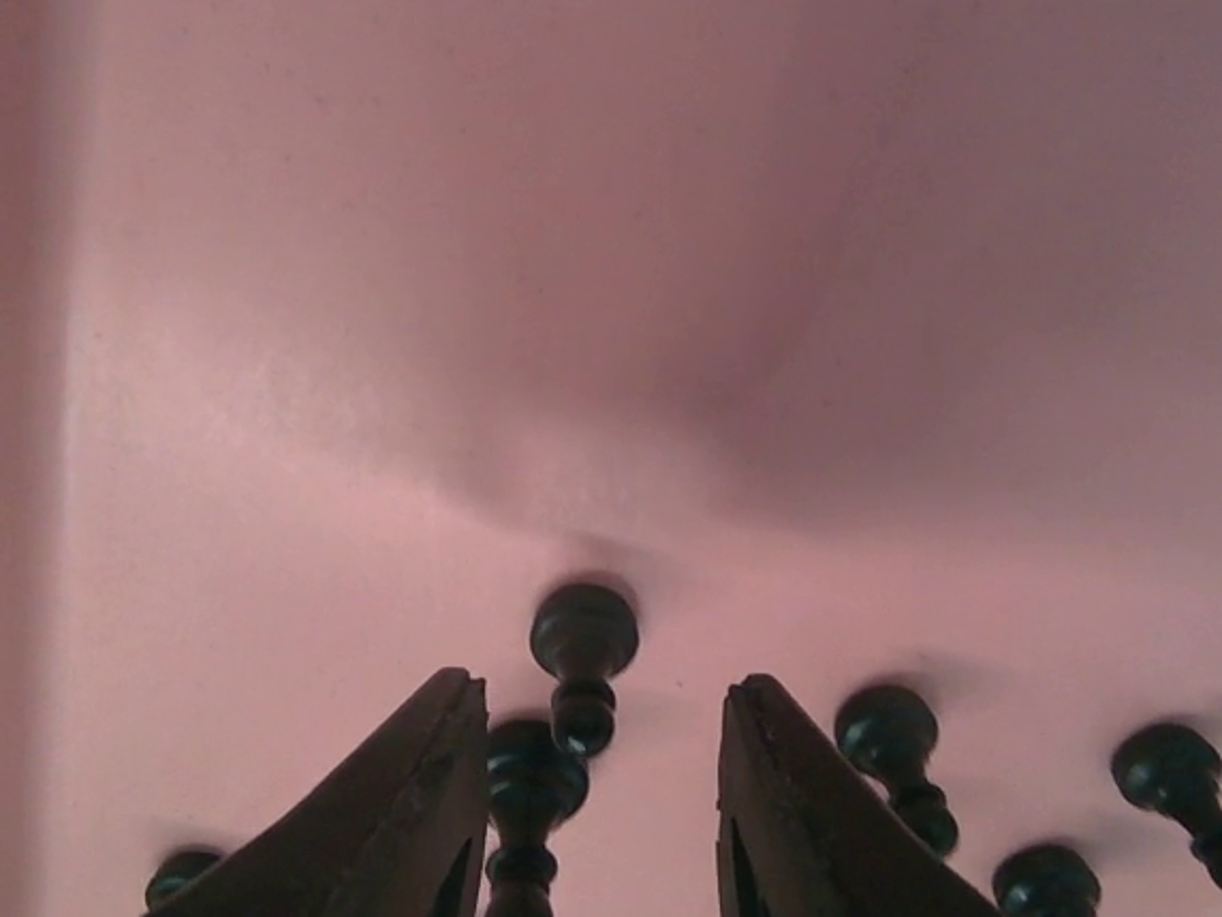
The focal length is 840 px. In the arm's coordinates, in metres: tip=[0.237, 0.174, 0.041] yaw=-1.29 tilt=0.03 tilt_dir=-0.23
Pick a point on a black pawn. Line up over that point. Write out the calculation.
Black pawn: pixel (1169, 768)
Going straight down, the gripper lands at: (611, 593)
Error right in the picture: about 0.088 m
Error up in the picture: about -0.033 m
Picture right, in the arm's axes = (cos(yaw), sin(yaw)) = (cos(-1.29), sin(-1.29)) = (0.277, -0.961)
Picture up, in the arm's axes = (-sin(yaw), cos(yaw)) = (0.961, 0.277)
Move = error right * picture right + error up * picture up = 0.088 * (0.277, -0.961) + (-0.033) * (0.961, 0.277) = (-0.007, -0.094) m
New position = tip + move = (0.237, 0.174) + (-0.007, -0.094) = (0.230, 0.080) m
Distance to move = sqrt((-0.007)^2 + (-0.094)^2) = 0.094 m
Already lined up (within 0.02 m)? 0.094 >= 0.02, so no
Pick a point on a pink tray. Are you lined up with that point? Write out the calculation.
Pink tray: pixel (800, 270)
Going straight down, the gripper lands at: (611, 593)
Error right in the picture: about 0.023 m
Error up in the picture: about 0.046 m
Picture right, in the arm's axes = (cos(yaw), sin(yaw)) = (cos(-1.29), sin(-1.29)) = (0.277, -0.961)
Picture up, in the arm's axes = (-sin(yaw), cos(yaw)) = (0.961, 0.277)
Move = error right * picture right + error up * picture up = 0.023 * (0.277, -0.961) + 0.046 * (0.961, 0.277) = (0.051, -0.009) m
New position = tip + move = (0.237, 0.174) + (0.051, -0.009) = (0.288, 0.165) m
Distance to move = sqrt(0.051^2 + (-0.009)^2) = 0.052 m
Lined up (within 0.02 m)? 0.052 >= 0.02, so no
